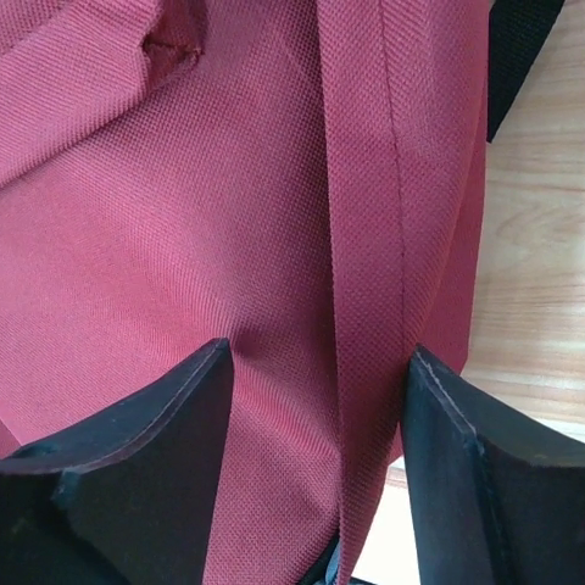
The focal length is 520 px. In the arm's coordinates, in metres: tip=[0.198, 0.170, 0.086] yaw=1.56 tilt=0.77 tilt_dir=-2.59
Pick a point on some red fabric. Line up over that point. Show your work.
Red fabric: pixel (137, 177)
Going straight down, the gripper lands at: (292, 352)
Gap right in the picture ≈ -0.042 m
Gap up in the picture ≈ 0.049 m
Picture right, in the arm's axes = (cos(yaw), sin(yaw)) = (cos(1.56), sin(1.56)) = (0.011, 1.000)
Picture up, in the arm's axes = (-sin(yaw), cos(yaw)) = (-1.000, 0.011)
Move = gap right × picture right + gap up × picture up = -0.042 × (0.011, 1.000) + 0.049 × (-1.000, 0.011) = (-0.049, -0.041) m
Target = tip + move = (0.198, 0.170) + (-0.049, -0.041) = (0.149, 0.129) m
Length of the move = √((-0.049)² + (-0.041)²) = 0.064 m
Lined up already (within 0.02 m)? 0.064 ≥ 0.02, so no
